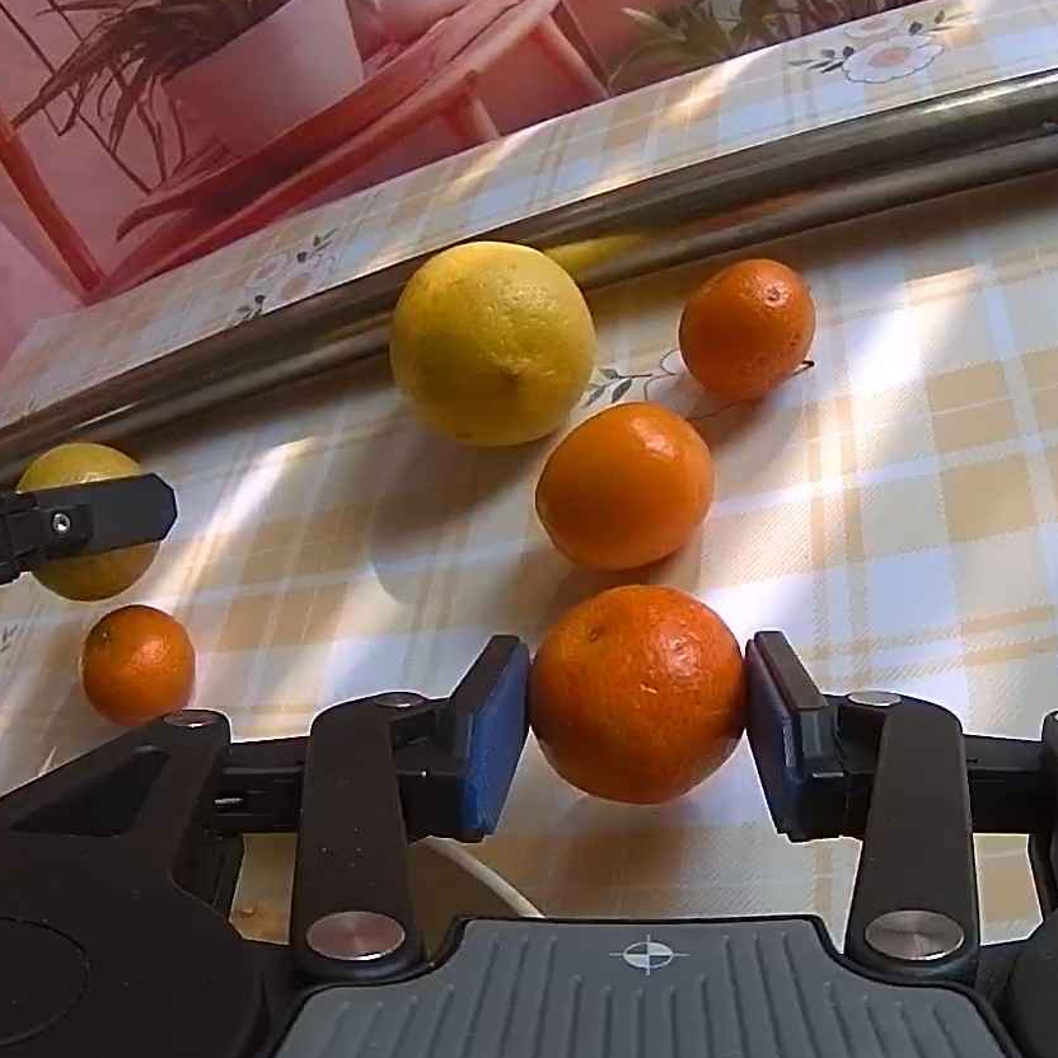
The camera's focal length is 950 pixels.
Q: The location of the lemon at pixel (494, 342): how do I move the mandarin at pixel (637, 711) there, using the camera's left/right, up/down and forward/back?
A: left 3.5 cm, up 6.1 cm, forward 10.7 cm
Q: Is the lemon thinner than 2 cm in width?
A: nope
